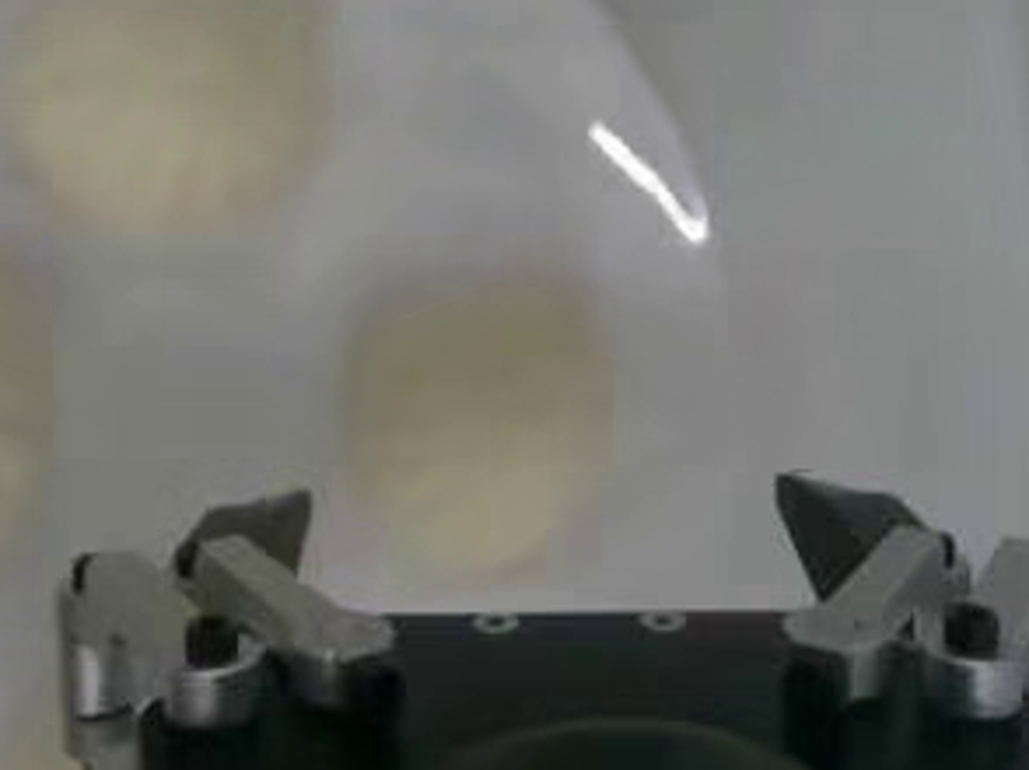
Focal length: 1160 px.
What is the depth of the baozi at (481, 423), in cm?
32.7
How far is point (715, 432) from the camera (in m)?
0.354
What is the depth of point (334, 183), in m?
0.318
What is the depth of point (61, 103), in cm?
28.3
